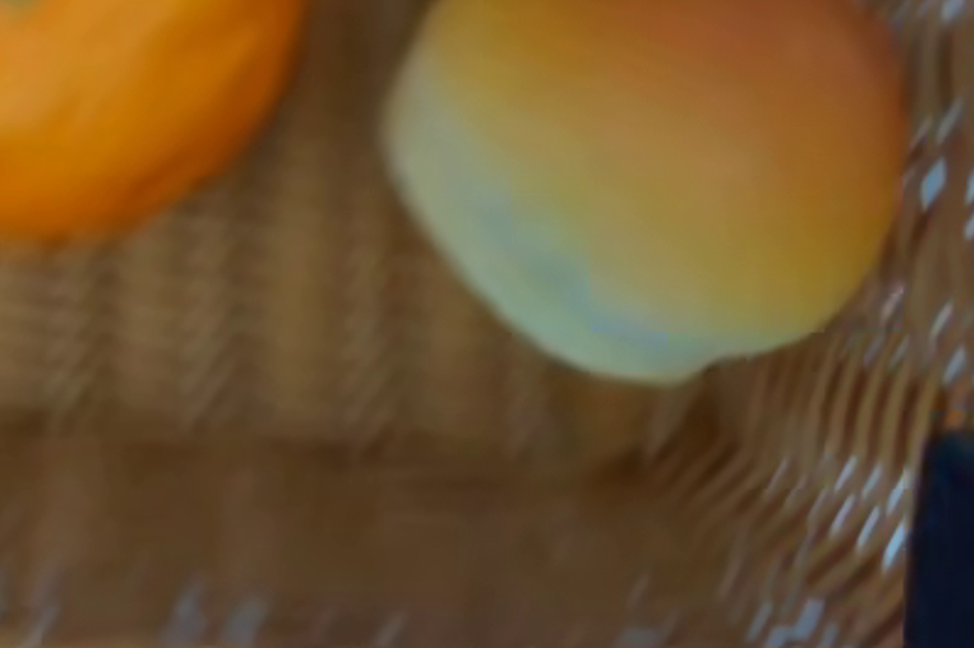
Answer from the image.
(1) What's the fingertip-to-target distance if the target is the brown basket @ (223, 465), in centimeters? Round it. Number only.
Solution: 11
